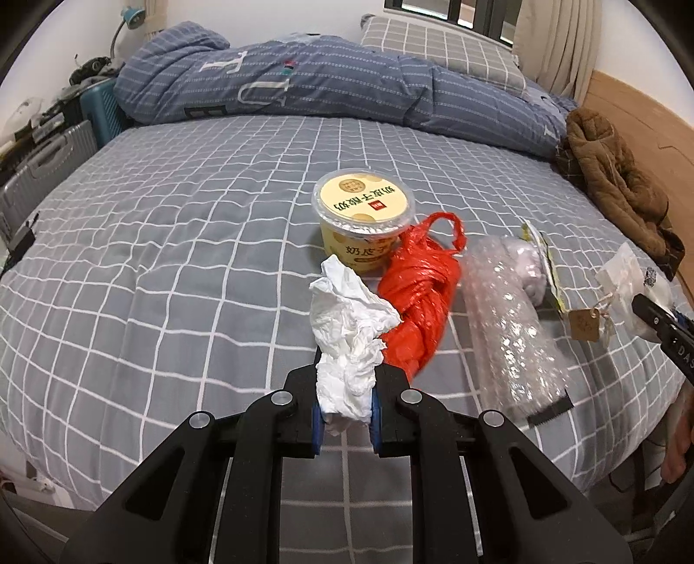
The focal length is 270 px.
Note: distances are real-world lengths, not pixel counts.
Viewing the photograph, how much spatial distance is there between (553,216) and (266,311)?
1.745 feet

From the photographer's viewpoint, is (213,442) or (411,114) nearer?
(213,442)

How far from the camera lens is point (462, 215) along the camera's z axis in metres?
0.332

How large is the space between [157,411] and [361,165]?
42.7cm

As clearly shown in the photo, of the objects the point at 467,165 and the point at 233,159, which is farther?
the point at 467,165

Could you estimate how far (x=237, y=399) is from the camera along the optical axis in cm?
15.4

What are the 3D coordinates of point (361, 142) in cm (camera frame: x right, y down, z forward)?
(3.7, -30.4, 51.2)

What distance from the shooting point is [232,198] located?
30.4cm

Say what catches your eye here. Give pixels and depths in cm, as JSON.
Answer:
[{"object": "yellow snack wrapper", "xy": [545, 265], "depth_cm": 20.5}, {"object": "knotted red plastic bag", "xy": [419, 291], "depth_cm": 17.8}, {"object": "checked grey bedsheet", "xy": [174, 260], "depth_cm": 22.5}, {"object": "yellow lidded cup", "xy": [363, 217], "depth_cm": 19.5}, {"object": "bubble-wrap roll", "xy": [512, 330], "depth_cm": 15.3}, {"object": "crumpled white tissue", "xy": [349, 330], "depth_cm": 11.0}]

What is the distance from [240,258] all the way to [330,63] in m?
0.626

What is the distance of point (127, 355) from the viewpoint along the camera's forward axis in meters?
0.155

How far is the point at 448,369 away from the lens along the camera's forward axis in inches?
7.18

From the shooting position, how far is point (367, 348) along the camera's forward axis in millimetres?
102

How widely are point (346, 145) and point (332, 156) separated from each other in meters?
0.082

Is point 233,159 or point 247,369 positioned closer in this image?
point 247,369

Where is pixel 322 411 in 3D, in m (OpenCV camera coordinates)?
(-0.007, 0.041, 0.080)

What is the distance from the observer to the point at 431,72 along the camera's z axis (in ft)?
1.776

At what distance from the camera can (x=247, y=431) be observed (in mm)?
60
